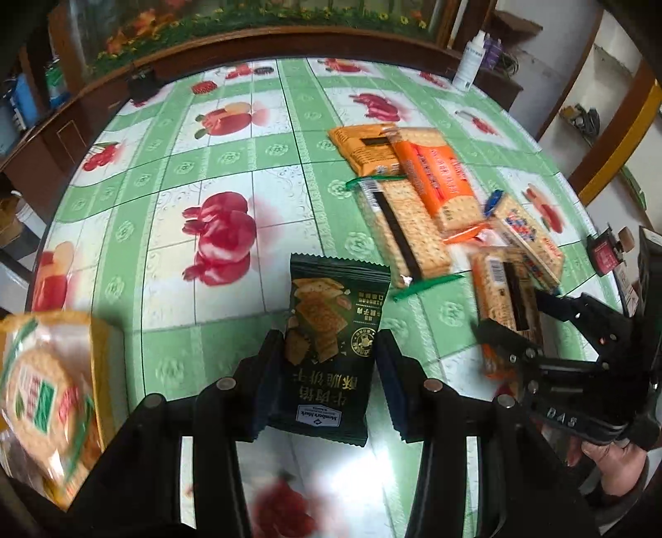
Question: From the camera's viewpoint, is the spot at (390, 243) closer in than the spot at (410, 372)?
Answer: No.

Question: Any idea how far the spot at (228, 241) is from the spot at (476, 306)? No need to be exact.
Answer: Estimated: 198 millimetres.

Question: So how far is the spot at (545, 262) from the spot at (477, 281)? No need to be exact.
Answer: It's about 96 millimetres.

Question: Distance of the spot at (228, 241) from camera < 80 millimetres?
Answer: No.

